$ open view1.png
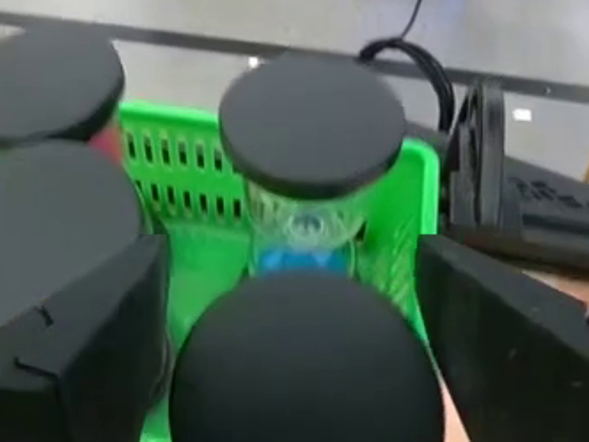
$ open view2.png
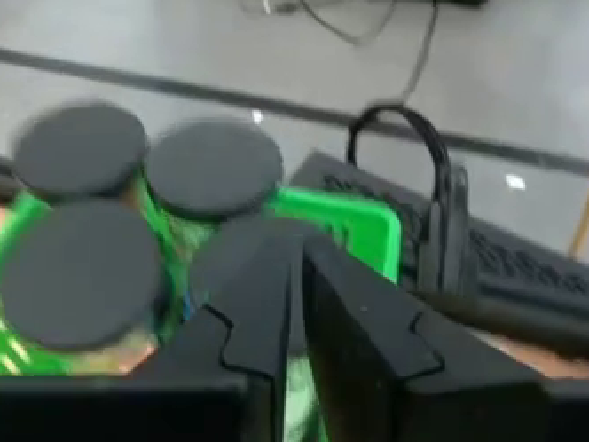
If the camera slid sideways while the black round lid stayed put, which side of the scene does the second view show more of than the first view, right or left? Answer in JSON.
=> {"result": "right"}
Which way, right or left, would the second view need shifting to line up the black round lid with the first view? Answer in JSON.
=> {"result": "right"}
